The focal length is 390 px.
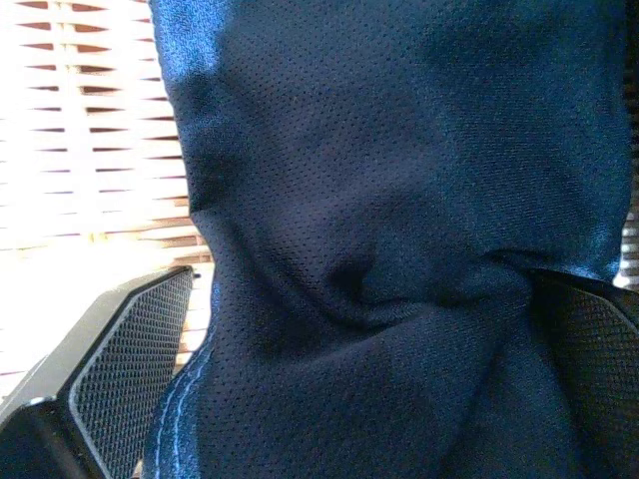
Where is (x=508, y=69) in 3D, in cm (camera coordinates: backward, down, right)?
(-10.1, -4.5, 5.0)

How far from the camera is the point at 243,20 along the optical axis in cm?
10.1

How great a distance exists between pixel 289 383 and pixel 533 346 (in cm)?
6.4

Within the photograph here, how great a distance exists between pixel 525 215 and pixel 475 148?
0.02 meters

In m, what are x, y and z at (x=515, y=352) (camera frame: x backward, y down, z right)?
(-0.097, 0.028, 0.049)

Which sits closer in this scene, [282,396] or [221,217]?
[282,396]

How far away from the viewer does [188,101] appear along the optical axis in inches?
4.26

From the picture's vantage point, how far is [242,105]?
104 mm

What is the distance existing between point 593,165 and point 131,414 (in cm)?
13.4

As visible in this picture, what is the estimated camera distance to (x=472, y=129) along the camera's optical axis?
0.10 meters

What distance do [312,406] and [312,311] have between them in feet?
0.07

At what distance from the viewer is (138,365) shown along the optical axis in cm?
8.1

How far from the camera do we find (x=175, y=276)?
0.10 meters

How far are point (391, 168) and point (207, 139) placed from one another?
0.05 m

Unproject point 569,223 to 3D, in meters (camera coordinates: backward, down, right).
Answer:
(-0.108, -0.005, 0.070)

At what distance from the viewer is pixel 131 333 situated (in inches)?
3.14

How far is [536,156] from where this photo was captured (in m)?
0.10

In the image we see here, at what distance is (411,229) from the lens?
0.304ft

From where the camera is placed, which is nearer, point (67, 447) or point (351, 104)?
point (67, 447)

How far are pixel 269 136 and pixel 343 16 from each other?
0.03 m
